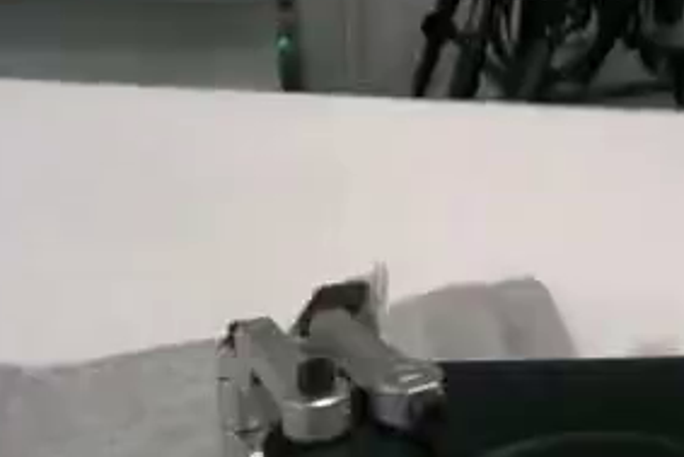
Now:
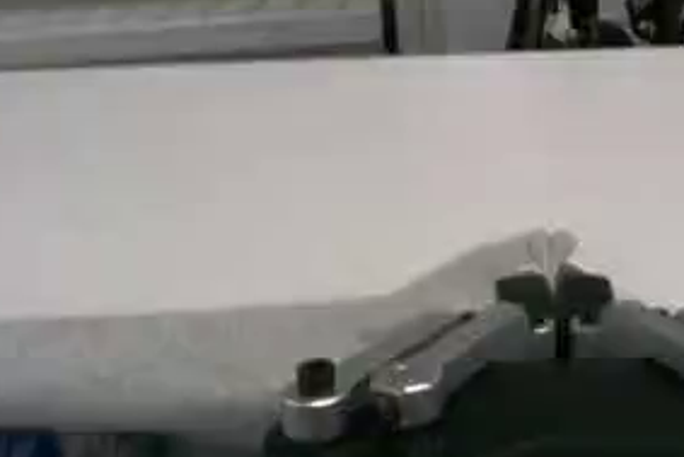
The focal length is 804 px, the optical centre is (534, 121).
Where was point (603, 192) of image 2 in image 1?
out of view
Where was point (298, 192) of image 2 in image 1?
out of view
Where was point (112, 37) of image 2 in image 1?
out of view
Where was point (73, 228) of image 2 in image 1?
out of view
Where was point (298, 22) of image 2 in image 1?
out of view
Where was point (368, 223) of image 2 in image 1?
out of view
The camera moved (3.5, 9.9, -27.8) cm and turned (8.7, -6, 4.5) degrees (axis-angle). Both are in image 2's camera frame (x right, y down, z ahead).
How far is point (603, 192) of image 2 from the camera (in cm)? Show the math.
Match in image 1: out of view, so can't triangulate
Depth by eye ≈ 41.7 cm
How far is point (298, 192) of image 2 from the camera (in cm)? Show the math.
Match in image 1: out of view, so can't triangulate
Depth by eye ≈ 43.2 cm
